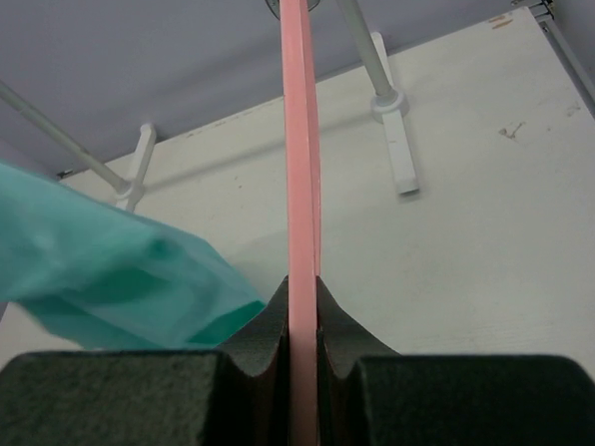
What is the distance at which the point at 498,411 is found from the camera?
3.1 cm

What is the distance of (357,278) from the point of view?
0.521 metres

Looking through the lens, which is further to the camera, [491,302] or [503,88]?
[503,88]

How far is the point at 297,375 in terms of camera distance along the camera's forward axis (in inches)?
3.62

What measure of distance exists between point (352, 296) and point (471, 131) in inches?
11.68

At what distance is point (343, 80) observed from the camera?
745mm

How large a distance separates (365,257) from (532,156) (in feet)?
0.836

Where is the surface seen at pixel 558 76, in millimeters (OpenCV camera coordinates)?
(372, -209, 547)

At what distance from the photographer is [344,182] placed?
2.022 feet

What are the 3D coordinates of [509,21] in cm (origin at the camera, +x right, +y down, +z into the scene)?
(35.2, -33.5, 64.1)

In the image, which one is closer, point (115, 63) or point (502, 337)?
point (502, 337)

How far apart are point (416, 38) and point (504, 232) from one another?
45.1 centimetres

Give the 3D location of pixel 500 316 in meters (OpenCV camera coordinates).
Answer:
(0.224, 0.103, 0.422)

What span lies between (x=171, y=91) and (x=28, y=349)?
58.1cm

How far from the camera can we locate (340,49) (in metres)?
0.761

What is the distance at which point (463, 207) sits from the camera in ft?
1.668

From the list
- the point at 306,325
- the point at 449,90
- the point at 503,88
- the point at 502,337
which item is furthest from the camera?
the point at 449,90

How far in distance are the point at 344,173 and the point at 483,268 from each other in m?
0.259

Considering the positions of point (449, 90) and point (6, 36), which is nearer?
point (449, 90)

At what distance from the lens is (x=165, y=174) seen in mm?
837

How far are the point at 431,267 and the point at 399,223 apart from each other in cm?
8.1

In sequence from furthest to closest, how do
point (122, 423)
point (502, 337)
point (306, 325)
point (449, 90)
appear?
point (449, 90)
point (502, 337)
point (306, 325)
point (122, 423)

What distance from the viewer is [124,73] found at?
816 mm
